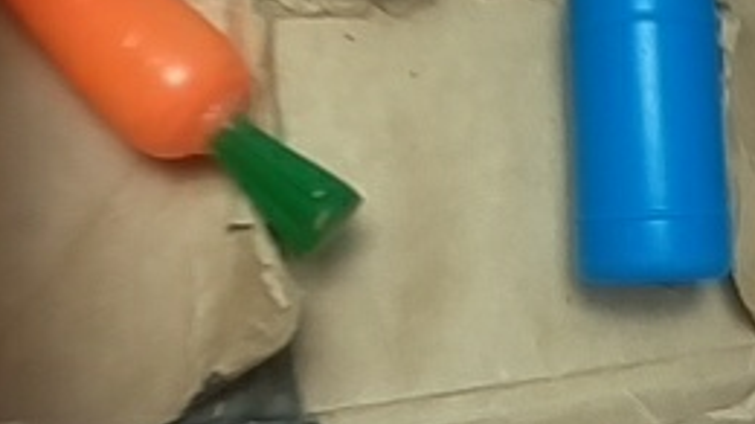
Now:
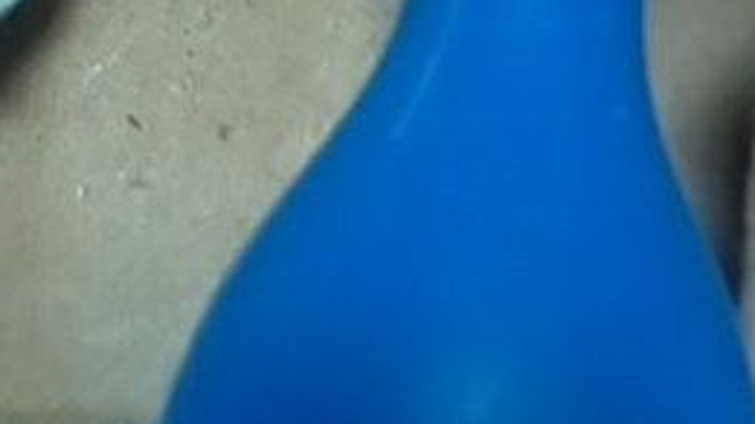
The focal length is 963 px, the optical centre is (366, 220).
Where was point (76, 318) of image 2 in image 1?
out of view
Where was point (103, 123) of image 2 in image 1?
out of view
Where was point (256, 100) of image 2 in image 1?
out of view
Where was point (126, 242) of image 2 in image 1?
out of view
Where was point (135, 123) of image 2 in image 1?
out of view
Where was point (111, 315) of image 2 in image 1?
out of view
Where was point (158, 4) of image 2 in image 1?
out of view
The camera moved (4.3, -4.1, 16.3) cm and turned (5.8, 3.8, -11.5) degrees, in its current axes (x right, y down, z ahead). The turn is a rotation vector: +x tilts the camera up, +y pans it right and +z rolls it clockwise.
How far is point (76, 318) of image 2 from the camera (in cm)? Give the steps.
Match in image 1: out of view, so can't triangulate
Depth by eye ≈ 6.5 cm
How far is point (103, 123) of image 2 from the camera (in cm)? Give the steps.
Match in image 1: out of view, so can't triangulate
Depth by eye ≈ 6.7 cm
